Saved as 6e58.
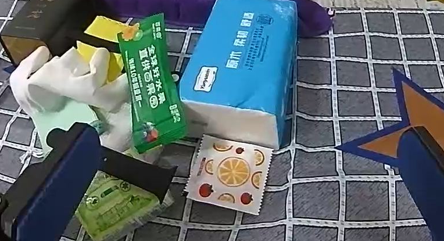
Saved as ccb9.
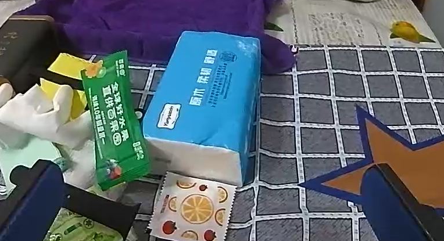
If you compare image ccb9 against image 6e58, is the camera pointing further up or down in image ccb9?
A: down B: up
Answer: B
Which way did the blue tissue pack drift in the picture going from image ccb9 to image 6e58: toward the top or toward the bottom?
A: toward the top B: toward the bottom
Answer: A
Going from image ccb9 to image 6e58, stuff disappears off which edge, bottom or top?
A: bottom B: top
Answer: B
